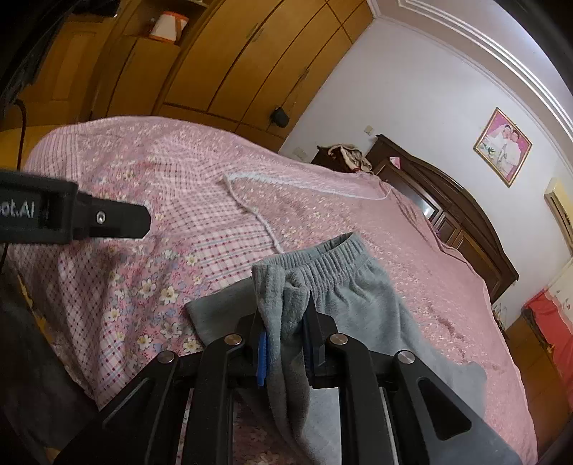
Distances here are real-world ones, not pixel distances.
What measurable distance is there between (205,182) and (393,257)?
398 mm

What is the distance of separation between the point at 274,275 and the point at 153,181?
15.4 centimetres

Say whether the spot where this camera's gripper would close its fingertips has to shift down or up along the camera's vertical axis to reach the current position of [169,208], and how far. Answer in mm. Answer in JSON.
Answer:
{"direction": "up", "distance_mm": 63}

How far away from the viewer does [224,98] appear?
4.888 feet

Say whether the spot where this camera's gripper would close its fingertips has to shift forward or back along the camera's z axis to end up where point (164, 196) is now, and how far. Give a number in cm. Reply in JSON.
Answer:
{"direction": "forward", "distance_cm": 3.9}

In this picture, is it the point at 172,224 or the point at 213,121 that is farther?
the point at 213,121

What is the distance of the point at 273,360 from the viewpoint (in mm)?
85

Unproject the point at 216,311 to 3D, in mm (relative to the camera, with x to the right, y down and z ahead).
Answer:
(-45, 45, 128)

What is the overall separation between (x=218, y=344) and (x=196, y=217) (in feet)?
0.438

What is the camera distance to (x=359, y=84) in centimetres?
190.9

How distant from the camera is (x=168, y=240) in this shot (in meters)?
0.141

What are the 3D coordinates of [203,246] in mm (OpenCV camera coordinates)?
(-66, 6, 164)

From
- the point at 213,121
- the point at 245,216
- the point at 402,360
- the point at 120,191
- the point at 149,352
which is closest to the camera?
the point at 402,360

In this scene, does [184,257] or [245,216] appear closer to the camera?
[184,257]

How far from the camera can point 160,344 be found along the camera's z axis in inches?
3.94

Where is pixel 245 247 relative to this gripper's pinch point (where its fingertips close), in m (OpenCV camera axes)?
(-0.039, -0.029, 0.066)

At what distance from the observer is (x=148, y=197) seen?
0.155 meters

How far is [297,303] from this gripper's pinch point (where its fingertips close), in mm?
29

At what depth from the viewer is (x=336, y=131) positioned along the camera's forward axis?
85.39 inches

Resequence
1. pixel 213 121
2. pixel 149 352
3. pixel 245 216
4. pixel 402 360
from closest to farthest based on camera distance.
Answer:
pixel 402 360
pixel 149 352
pixel 245 216
pixel 213 121

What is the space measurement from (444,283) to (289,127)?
234.0cm

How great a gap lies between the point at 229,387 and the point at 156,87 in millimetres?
1766

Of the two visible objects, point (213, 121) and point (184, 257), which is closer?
point (184, 257)

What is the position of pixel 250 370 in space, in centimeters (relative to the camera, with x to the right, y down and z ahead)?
(-1.3, 4.5, 6.5)

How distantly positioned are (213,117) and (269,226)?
179.1cm

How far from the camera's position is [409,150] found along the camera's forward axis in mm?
1796

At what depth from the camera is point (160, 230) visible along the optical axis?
142 millimetres
